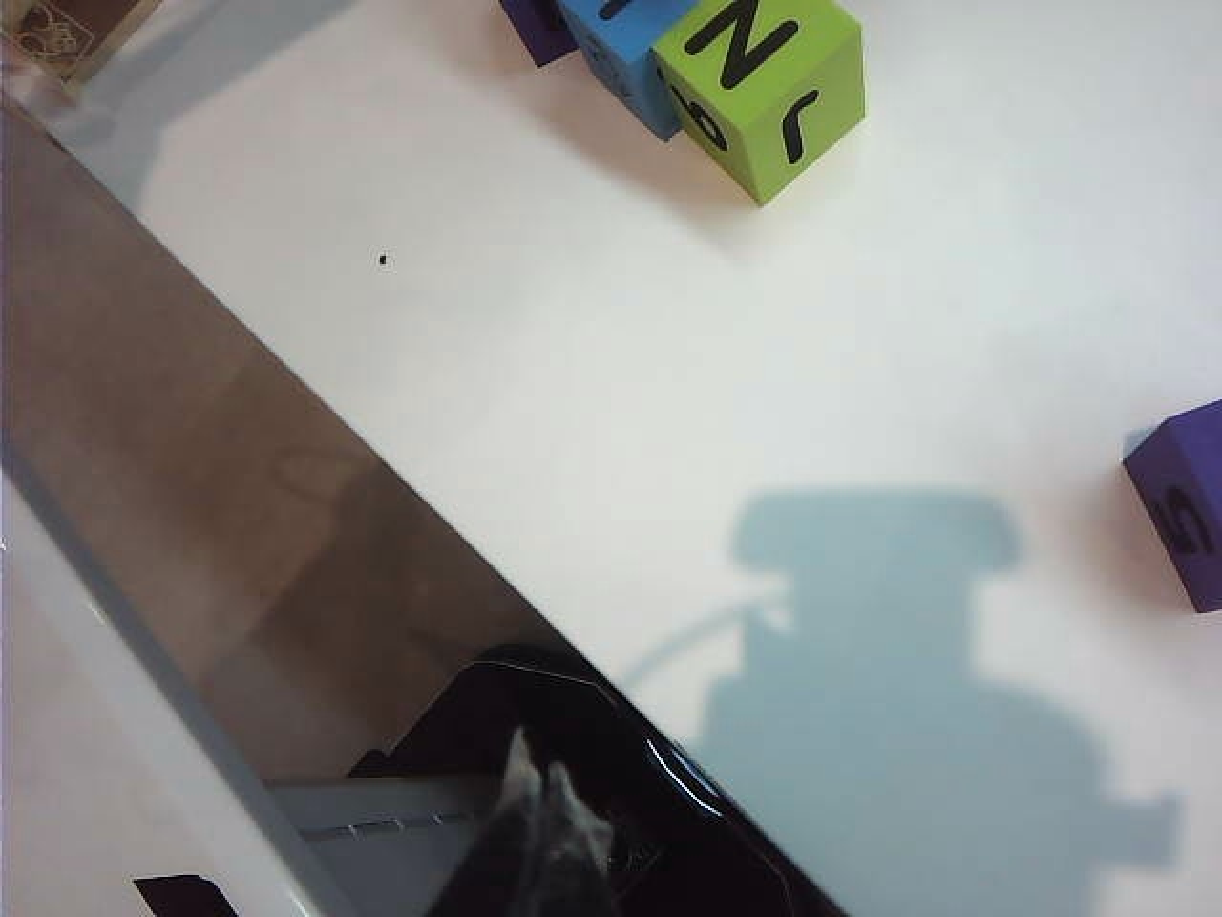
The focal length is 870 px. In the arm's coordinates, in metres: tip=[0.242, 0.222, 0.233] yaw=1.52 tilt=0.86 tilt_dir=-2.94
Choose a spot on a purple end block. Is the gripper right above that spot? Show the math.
Purple end block: at (541, 27)
Spot straight below the gripper: (774, 738)
Offset right in the picture ≈ -0.084 m
Offset up in the picture ≈ 0.274 m
Picture right, in the arm's axes = (cos(yaw), sin(yaw)) = (cos(1.52), sin(1.52)) = (0.051, 0.999)
Picture up, in the arm's axes = (-sin(yaw), cos(yaw)) = (-0.999, 0.051)
Move = offset right · picture right + offset up · picture up = -0.084 · (0.051, 0.999) + 0.274 · (-0.999, 0.051) = (-0.278, -0.070) m
Goal = tip + move = (0.242, 0.222) + (-0.278, -0.070) = (-0.036, 0.152) m
Distance to move = √((-0.278)² + (-0.070)²) = 0.287 m
Lined up (within 0.02 m)? 0.287 ≥ 0.02, so no
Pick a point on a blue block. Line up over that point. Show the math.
Blue block: at (617, 33)
Spot straight below the gripper: (774, 738)
Offset right in the picture ≈ -0.041 m
Offset up in the picture ≈ 0.236 m
Picture right, in the arm's axes = (cos(yaw), sin(yaw)) = (cos(1.52), sin(1.52)) = (0.051, 0.999)
Picture up, in the arm's axes = (-sin(yaw), cos(yaw)) = (-0.999, 0.051)
Move = offset right · picture right + offset up · picture up = -0.041 · (0.051, 0.999) + 0.236 · (-0.999, 0.051) = (-0.238, -0.029) m
Goal = tip + move = (0.242, 0.222) + (-0.238, -0.029) = (0.004, 0.193) m
Distance to move = √((-0.238)² + (-0.029)²) = 0.240 m
Lined up to begin with (within 0.02 m)? 0.240 ≥ 0.02, so no
